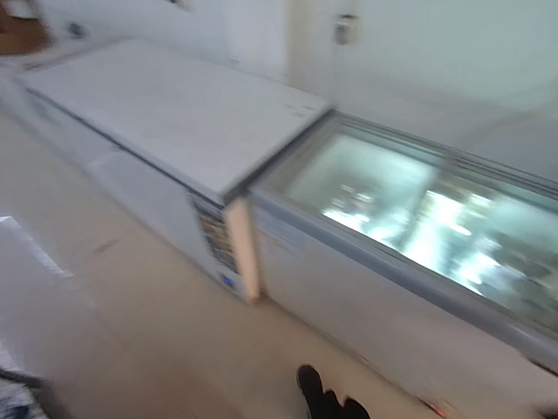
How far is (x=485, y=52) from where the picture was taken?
1.08m

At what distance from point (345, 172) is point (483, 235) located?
48.2 centimetres

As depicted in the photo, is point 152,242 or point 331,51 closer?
point 331,51

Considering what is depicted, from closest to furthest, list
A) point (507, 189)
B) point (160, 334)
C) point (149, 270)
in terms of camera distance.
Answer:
point (507, 189) → point (160, 334) → point (149, 270)

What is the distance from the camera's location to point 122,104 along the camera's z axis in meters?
1.27

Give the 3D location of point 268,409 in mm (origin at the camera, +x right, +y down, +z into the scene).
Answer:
(-48, 903, 1269)

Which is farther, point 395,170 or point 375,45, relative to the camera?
point 375,45

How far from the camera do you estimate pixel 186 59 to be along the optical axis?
1.64m

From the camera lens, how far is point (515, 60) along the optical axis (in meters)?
1.02

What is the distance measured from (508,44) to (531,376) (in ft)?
3.67

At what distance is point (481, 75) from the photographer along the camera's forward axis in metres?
1.13

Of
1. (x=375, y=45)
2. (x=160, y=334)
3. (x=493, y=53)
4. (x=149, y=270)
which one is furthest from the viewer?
(x=149, y=270)

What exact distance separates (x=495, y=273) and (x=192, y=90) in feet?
4.61

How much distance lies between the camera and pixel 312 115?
1.13 metres

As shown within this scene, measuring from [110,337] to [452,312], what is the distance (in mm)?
1650

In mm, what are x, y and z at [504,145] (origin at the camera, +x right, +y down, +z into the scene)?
(980, -277, 1224)

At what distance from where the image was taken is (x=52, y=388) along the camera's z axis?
4.482 ft

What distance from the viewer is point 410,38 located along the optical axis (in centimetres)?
120.2

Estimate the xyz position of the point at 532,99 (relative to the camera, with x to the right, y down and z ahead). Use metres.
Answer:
(0.957, -0.416, 1.061)

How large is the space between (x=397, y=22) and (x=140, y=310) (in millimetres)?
2009

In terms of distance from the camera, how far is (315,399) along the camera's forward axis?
116.7 cm

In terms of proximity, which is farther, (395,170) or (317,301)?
(317,301)

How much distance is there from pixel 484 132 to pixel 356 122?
1.947 feet
